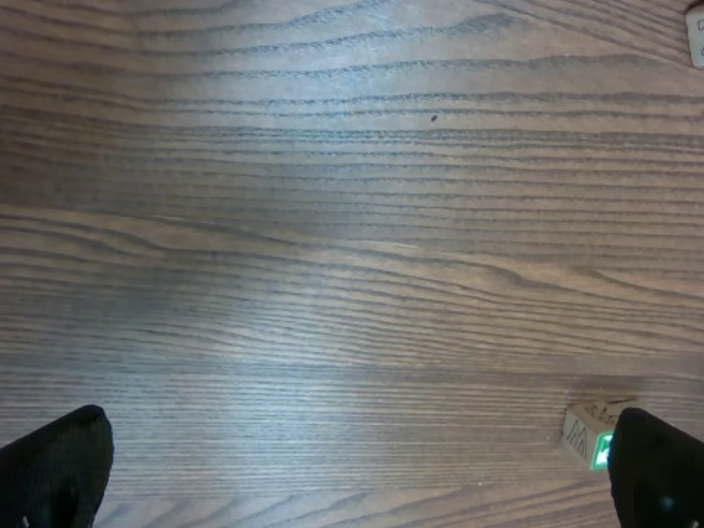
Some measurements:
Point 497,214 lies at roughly 26 cm from the camera.
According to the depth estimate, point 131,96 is 20 cm from the camera.
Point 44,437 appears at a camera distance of 8 cm.
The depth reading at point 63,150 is 20 cm.
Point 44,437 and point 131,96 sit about 16 cm from each other.
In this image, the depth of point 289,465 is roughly 28 cm.
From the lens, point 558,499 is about 35 cm away.
